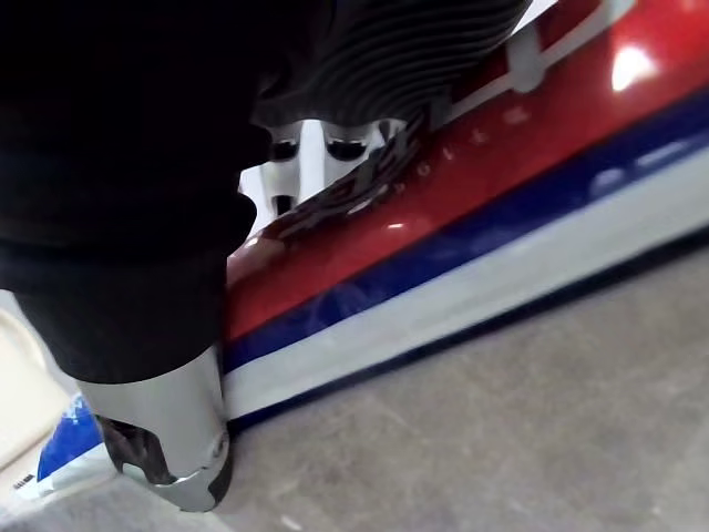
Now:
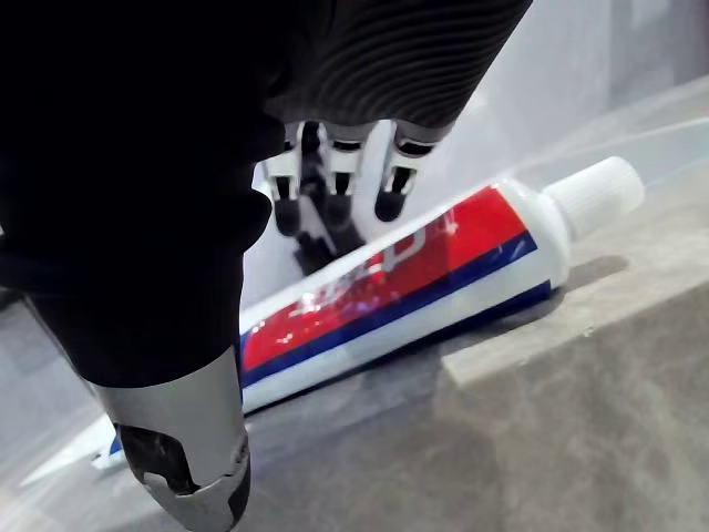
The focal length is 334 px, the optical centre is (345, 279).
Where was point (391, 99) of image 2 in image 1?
on the gripper
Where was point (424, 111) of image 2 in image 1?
on the gripper
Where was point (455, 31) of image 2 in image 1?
on the gripper
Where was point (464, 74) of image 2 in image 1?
on the gripper
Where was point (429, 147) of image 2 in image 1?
on the gripper
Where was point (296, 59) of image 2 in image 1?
on the gripper
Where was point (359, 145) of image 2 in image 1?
on the gripper
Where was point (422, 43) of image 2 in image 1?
on the gripper
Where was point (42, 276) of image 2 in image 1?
on the gripper
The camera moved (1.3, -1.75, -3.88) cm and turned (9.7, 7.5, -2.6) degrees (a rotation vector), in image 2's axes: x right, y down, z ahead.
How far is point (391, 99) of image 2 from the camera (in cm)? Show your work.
Same point in image 1: it moves with the camera, so can't triangulate
Depth: about 6.9 cm
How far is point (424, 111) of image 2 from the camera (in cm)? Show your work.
Same point in image 1: it moves with the camera, so can't triangulate
Depth: about 7.4 cm
